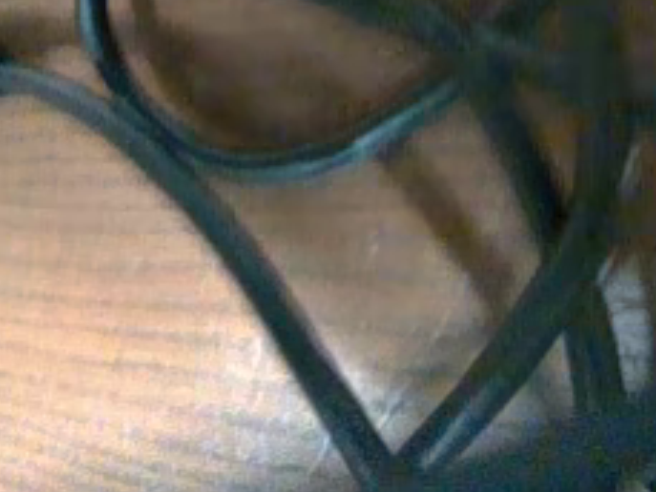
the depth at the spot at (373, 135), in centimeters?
about 11.3 centimeters
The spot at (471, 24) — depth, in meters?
about 0.105 meters
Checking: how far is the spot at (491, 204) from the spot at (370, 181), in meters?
about 0.015 meters
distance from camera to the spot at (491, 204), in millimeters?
about 107 millimeters
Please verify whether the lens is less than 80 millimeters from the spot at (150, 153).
no
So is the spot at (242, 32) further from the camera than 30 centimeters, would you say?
no
